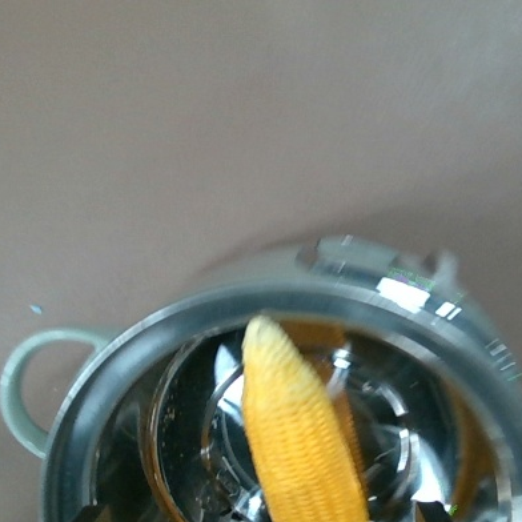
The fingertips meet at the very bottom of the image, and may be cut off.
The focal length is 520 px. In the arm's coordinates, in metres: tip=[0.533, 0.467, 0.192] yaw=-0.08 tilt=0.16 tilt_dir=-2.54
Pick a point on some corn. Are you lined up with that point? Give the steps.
Corn: pixel (306, 473)
Where the gripper would land: (292, 425)
Gap right in the picture ~ 0.006 m
Gap up in the picture ~ -0.025 m
Picture right, in the arm's axes = (cos(yaw), sin(yaw)) = (cos(-0.08), sin(-0.08)) = (0.997, -0.080)
Picture up, in the arm's axes = (-sin(yaw), cos(yaw)) = (0.080, 0.997)
Move = gap right * picture right + gap up * picture up = 0.006 * (0.997, -0.080) + (-0.025) * (0.080, 0.997) = (0.004, -0.025) m
Goal = tip + move = (0.533, 0.467) + (0.004, -0.025) = (0.537, 0.442) m
Distance to move = sqrt(0.004**2 + (-0.025)**2) = 0.025 m
Lined up (within 0.02 m)? 0.025 >= 0.02, so no
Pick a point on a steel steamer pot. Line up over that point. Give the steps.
Steel steamer pot: pixel (144, 440)
Where the gripper would land: (292, 425)
Gap right in the picture ~ -0.091 m
Gap up in the picture ~ -0.033 m
Picture right, in the arm's axes = (cos(yaw), sin(yaw)) = (cos(-0.08), sin(-0.08)) = (0.997, -0.080)
Picture up, in the arm's axes = (-sin(yaw), cos(yaw)) = (0.080, 0.997)
Move = gap right * picture right + gap up * picture up = -0.091 * (0.997, -0.080) + (-0.033) * (0.080, 0.997) = (-0.093, -0.026) m
Goal = tip + move = (0.533, 0.467) + (-0.093, -0.026) = (0.440, 0.441) m
Distance to move = sqrt((-0.093)**2 + (-0.026)**2) = 0.097 m
Lined up before the move (within 0.02 m)? 0.097 >= 0.02, so no
